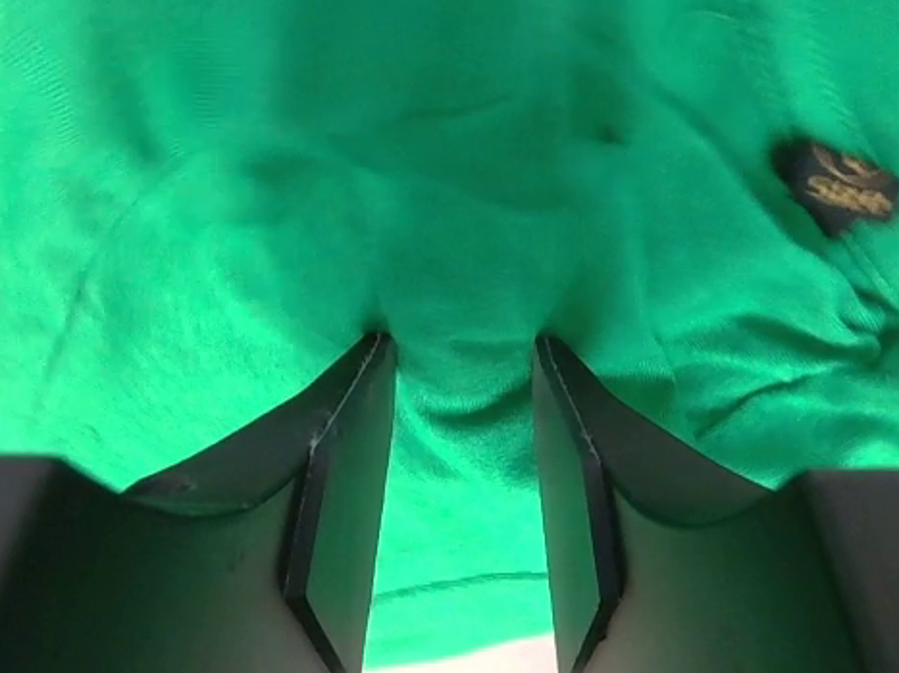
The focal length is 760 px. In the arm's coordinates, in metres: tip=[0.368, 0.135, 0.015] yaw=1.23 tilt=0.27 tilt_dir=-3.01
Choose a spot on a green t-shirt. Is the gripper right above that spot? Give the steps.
Green t-shirt: pixel (235, 85)
Going straight down, the gripper lands at: (458, 349)
Gap right in the picture ≈ -0.035 m
Gap up in the picture ≈ 0.054 m
Picture right, in the arm's axes = (cos(yaw), sin(yaw)) = (cos(1.23), sin(1.23)) = (0.334, 0.942)
Picture up, in the arm's axes = (-sin(yaw), cos(yaw)) = (-0.942, 0.334)
Move = gap right × picture right + gap up × picture up = -0.035 × (0.334, 0.942) + 0.054 × (-0.942, 0.334) = (-0.063, -0.015) m
New position = tip + move = (0.368, 0.135) + (-0.063, -0.015) = (0.305, 0.120) m
Distance to move = √((-0.063)² + (-0.015)²) = 0.065 m
Lined up (within 0.02 m)? 0.065 ≥ 0.02, so no
